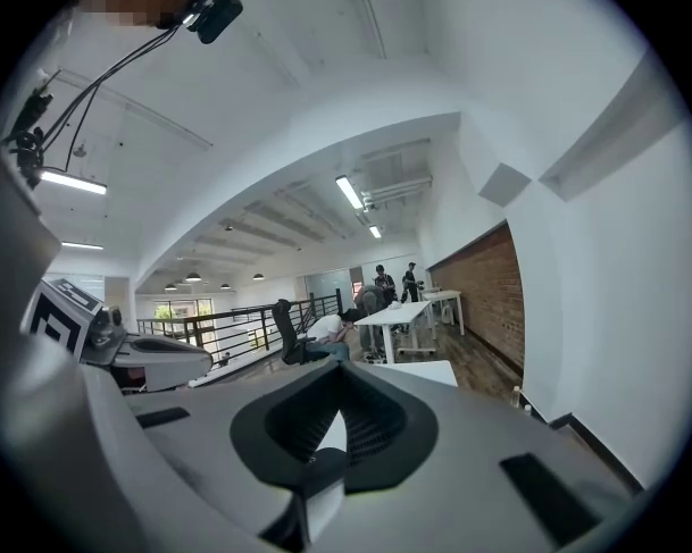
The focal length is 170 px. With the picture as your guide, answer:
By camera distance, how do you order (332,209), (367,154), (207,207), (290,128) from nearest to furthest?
(290,128)
(207,207)
(367,154)
(332,209)

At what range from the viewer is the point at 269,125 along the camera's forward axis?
115.2 centimetres

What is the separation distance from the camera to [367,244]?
13.555ft

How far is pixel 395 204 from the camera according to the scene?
3.141 meters

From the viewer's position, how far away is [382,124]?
88.6 centimetres

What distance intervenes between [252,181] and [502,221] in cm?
202.8

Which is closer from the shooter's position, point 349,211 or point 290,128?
point 290,128

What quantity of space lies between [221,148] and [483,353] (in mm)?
3747

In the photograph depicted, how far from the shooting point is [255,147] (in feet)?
3.961

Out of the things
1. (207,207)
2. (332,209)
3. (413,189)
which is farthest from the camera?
(332,209)

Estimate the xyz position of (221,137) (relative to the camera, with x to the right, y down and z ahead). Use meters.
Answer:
(-1.416, -1.565, 1.352)

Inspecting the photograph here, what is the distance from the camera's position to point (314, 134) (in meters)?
1.036

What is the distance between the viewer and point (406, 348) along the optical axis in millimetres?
2189

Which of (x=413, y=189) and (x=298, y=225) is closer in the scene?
(x=413, y=189)

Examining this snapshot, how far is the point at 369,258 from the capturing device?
4.101 meters

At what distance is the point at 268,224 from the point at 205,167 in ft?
5.347

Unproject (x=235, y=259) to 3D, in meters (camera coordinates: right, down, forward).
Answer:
(-2.866, -0.435, 4.003)

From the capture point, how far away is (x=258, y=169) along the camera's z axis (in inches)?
47.20

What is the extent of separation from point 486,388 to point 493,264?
3.782 ft

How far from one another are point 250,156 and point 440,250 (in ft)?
9.308

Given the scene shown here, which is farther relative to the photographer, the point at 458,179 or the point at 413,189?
the point at 413,189

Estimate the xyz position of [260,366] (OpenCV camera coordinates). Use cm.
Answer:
(-134.0, 142.1, 237.3)

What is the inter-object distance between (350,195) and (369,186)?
0.452 metres
